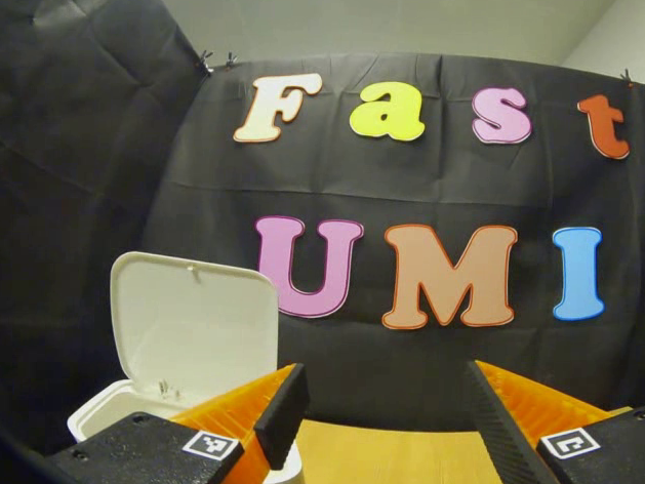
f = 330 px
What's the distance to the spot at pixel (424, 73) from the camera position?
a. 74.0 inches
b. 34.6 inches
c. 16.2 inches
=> b
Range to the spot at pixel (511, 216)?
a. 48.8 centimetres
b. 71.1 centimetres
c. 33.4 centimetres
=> b
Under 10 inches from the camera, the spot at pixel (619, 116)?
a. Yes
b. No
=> b
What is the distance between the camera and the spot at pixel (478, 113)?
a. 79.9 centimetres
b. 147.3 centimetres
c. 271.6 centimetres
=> a
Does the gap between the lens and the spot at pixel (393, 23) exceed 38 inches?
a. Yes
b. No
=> a
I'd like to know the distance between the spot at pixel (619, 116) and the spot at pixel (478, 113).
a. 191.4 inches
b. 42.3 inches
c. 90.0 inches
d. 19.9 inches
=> d
